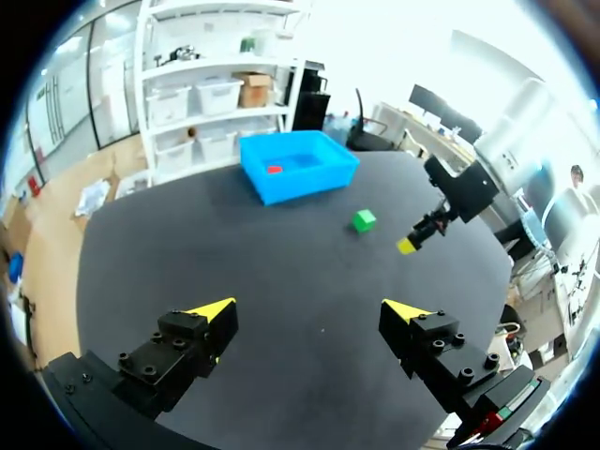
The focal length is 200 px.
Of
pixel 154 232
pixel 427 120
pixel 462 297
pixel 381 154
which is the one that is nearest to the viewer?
pixel 154 232

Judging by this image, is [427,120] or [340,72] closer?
[340,72]

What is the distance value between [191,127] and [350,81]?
1.91m

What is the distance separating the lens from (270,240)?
32.1 cm

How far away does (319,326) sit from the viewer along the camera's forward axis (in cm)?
24.4

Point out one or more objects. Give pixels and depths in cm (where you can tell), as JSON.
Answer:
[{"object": "red cube", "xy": [274, 170]}, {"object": "green cube", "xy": [363, 220], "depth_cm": 36.3}, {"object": "blue plastic box", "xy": [309, 179], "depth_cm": 38.2}]

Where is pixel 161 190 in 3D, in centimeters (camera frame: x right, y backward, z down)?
(-31.8, -33.7, -8.4)

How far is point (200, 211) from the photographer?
0.33m

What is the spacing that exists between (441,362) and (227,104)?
4.707 feet

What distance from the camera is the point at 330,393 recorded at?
0.18 m

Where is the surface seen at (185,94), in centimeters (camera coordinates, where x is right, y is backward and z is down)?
(-75.7, -82.3, -83.1)

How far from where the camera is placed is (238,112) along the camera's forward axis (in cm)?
114.0

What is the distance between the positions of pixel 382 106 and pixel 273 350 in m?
3.00

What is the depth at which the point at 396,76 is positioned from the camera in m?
2.03

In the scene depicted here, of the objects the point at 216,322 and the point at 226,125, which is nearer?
the point at 216,322

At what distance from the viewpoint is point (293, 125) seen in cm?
159.7

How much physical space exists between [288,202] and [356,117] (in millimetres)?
2220

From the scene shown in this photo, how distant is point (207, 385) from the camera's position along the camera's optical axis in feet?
0.52
